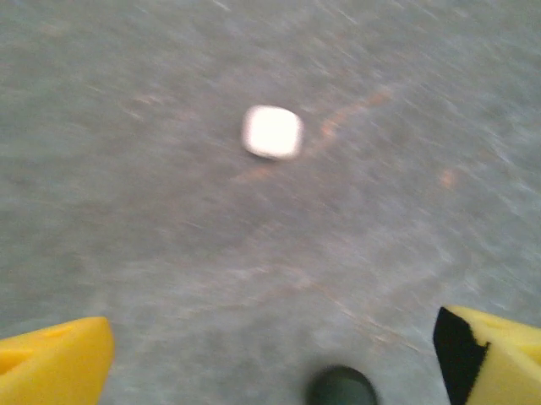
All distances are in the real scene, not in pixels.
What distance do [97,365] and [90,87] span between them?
307 millimetres

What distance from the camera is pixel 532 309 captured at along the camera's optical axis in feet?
0.827

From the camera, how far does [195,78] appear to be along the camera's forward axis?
0.326m

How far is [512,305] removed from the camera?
0.830 feet

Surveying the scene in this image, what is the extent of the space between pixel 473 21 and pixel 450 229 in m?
0.247

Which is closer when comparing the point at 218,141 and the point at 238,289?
the point at 238,289

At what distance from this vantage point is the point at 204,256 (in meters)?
0.263

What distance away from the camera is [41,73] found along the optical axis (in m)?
0.326

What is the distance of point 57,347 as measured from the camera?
7.2 centimetres

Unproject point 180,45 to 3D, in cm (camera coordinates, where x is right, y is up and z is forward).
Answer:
(-8.9, 16.4, 34.1)

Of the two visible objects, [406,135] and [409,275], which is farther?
[406,135]

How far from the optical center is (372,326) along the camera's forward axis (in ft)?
0.808

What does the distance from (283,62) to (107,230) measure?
0.230m

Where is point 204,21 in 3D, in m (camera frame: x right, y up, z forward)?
(-0.066, 0.195, 0.354)

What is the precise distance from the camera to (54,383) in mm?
71

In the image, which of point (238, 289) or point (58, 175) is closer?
point (238, 289)

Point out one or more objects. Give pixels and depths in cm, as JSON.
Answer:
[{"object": "white case", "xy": [272, 132], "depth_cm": 28.4}, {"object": "black case", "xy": [342, 389], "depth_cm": 21.3}]

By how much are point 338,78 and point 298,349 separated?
252mm
